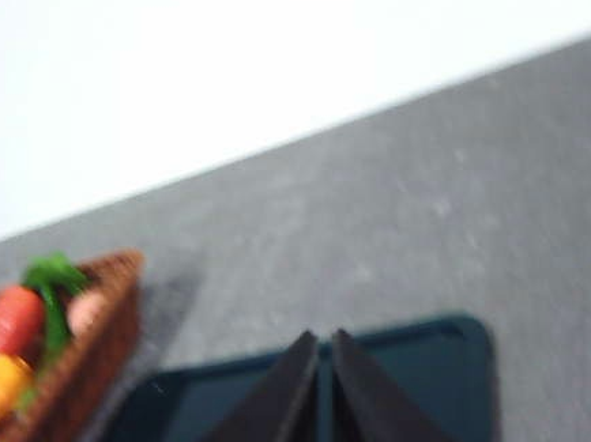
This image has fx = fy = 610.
Input: The black tray at (420, 381) is fixed in place; which horizontal direction should the basket at (81, 386) be shifted to reach it?
Output: right
Input: For the gripper to back away from the basket at (81, 386), is the correct image-space direction up or down?
Output: up
Input: Should the gripper move down or up in the image to stay away from the black tray at (420, 381)?
Output: up
